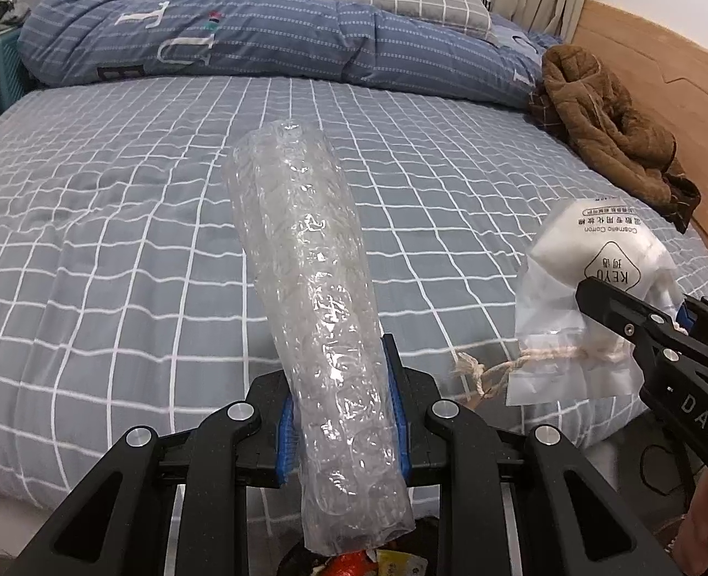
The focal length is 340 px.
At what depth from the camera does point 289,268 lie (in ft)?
0.321

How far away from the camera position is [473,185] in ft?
1.467

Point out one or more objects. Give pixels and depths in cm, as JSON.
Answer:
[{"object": "grey checked sheet", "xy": [113, 248], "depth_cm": 24.5}, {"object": "blue duvet", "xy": [245, 38], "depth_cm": 59.7}, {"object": "brown coat", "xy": [613, 126], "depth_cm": 64.9}]

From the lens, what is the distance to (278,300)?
3.82 inches

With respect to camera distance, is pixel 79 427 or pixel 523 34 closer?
pixel 79 427

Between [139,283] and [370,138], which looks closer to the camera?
[139,283]

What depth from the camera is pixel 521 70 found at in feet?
2.613

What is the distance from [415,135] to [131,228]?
485mm

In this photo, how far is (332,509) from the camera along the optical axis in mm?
72

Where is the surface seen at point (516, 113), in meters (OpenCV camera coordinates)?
(0.550, -0.572, 0.925)

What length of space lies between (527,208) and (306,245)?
1.450 ft

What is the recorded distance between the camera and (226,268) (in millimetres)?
271

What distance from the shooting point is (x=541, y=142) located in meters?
0.750

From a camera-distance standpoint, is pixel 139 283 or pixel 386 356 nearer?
pixel 386 356

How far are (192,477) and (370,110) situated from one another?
70.6 centimetres

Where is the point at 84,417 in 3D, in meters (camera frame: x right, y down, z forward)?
(-0.171, 0.087, 0.154)

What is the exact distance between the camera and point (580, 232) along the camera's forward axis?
0.461 ft

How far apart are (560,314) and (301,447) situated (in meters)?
0.133
